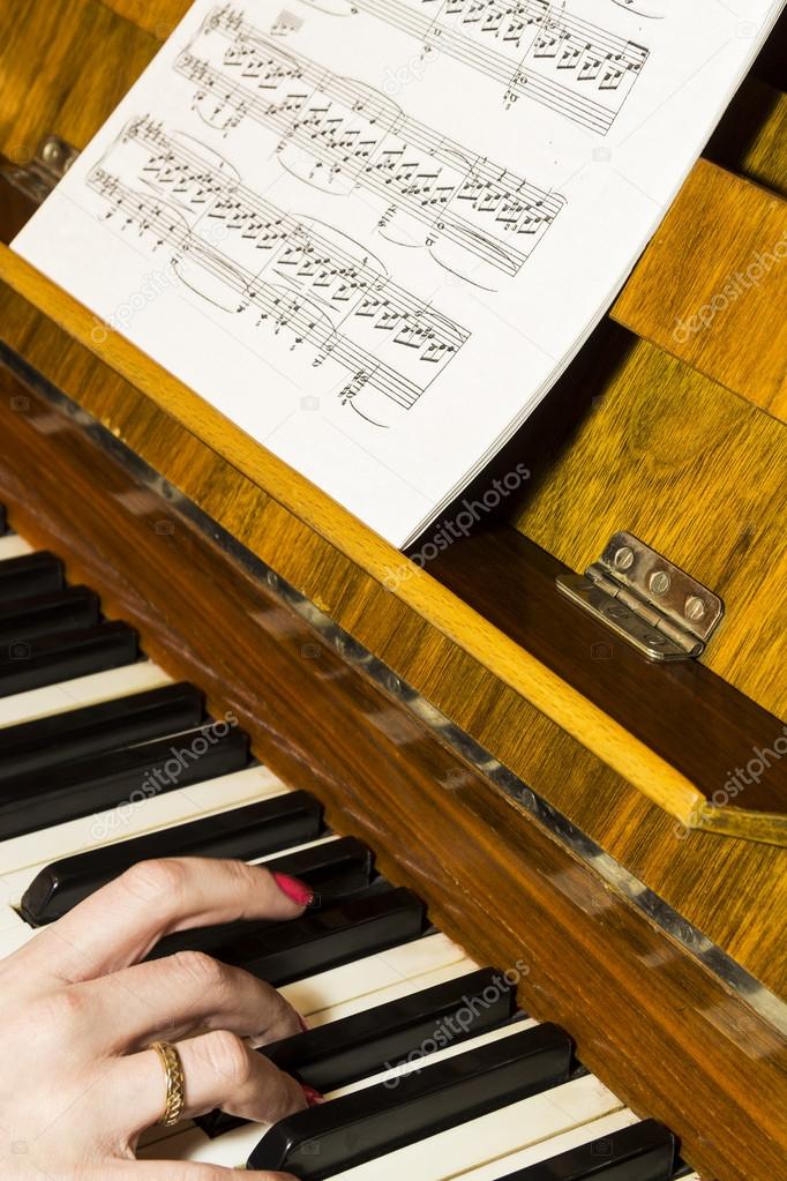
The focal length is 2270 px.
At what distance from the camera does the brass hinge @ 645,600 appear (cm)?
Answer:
57.5cm
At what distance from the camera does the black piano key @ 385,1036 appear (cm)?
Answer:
56.2cm
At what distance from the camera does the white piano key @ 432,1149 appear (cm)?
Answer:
54.2cm
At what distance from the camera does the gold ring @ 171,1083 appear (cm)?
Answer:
51.7cm
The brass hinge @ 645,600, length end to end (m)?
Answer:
0.041m
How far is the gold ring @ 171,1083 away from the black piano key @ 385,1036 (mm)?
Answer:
67mm
